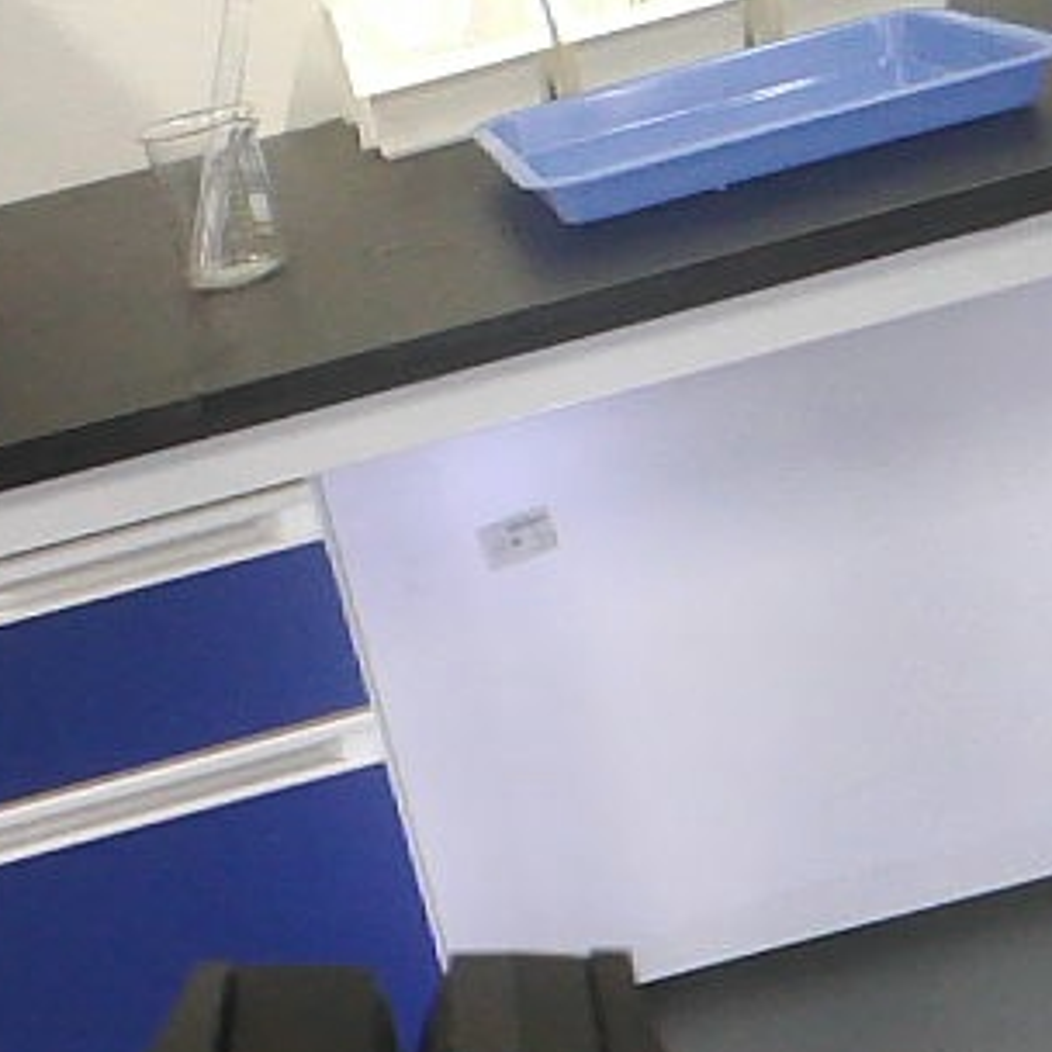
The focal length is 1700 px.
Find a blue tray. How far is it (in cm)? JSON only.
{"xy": [666, 112], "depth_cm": 118.6}
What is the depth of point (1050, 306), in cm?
131.3
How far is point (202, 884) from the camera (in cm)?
102.7
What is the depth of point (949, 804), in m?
1.492
